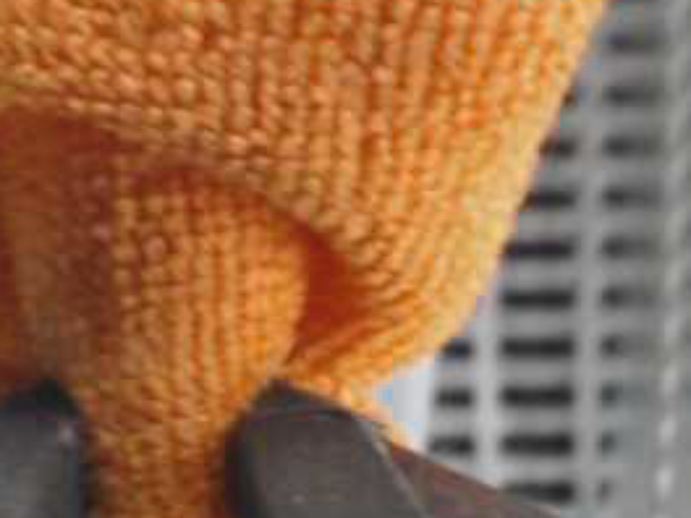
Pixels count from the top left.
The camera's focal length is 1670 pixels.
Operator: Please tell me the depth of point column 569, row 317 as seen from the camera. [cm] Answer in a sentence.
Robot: In this image, the depth of point column 569, row 317 is roughly 49.6 centimetres.
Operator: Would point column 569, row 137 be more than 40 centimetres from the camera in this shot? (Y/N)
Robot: Y.
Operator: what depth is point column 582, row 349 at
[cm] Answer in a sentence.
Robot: Along the camera's viewing axis, point column 582, row 349 is 49.6 centimetres out.
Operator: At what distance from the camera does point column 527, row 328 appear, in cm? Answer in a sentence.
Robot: The range from the camera to point column 527, row 328 is 49.5 centimetres.
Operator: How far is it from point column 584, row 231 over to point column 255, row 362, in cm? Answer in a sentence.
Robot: The direct distance between point column 584, row 231 and point column 255, row 362 works out to 36.7 centimetres.
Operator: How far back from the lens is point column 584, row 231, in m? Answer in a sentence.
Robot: Point column 584, row 231 has a depth from the camera of 0.491 metres.
